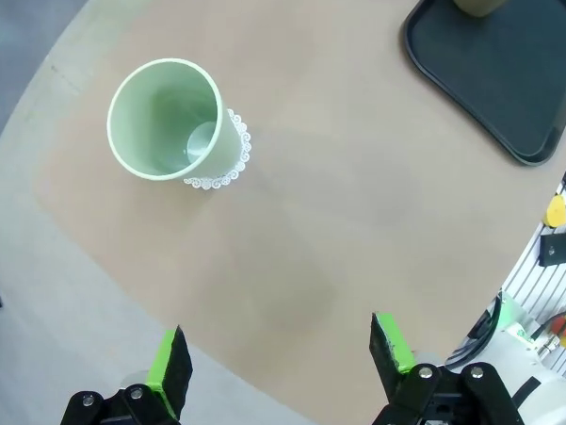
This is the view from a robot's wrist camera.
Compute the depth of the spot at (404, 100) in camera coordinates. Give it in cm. ~36.1 cm
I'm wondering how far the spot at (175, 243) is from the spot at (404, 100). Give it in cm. ~30.2 cm
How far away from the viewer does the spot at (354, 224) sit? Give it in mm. ~362 mm
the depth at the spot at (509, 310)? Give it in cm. ~51.8 cm
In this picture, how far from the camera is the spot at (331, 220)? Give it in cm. ~36.1 cm
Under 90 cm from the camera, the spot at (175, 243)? yes
